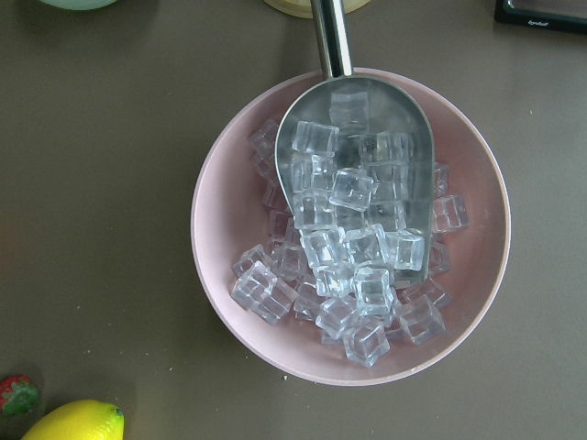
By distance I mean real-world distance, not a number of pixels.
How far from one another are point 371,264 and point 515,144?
18.7 cm

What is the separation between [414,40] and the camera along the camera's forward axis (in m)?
0.366

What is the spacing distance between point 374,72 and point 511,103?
164 millimetres

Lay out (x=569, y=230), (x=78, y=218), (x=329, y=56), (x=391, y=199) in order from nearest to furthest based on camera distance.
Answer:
(x=329, y=56), (x=391, y=199), (x=569, y=230), (x=78, y=218)

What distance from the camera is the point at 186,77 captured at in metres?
0.375

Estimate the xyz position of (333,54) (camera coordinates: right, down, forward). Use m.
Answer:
(0.023, -0.096, 0.249)

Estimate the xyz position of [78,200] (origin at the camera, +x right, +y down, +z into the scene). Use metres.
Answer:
(-0.191, -0.016, 0.375)

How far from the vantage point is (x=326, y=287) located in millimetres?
277

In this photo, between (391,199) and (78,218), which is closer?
(391,199)

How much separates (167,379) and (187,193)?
0.160 meters

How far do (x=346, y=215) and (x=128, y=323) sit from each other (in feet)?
0.719

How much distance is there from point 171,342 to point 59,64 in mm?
269

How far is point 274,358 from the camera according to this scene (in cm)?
26.6

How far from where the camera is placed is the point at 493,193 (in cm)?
26.9

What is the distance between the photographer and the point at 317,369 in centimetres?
27.0

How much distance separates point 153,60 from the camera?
378 mm

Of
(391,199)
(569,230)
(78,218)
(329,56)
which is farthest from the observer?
(78,218)

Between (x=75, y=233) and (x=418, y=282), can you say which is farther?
(x=75, y=233)

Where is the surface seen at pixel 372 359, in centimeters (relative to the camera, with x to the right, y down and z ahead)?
(5.1, 9.2, 27.6)

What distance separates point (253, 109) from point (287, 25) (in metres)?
0.143

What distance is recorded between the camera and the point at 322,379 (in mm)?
260

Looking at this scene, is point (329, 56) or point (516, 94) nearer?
point (329, 56)

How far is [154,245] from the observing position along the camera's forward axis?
36.9 centimetres
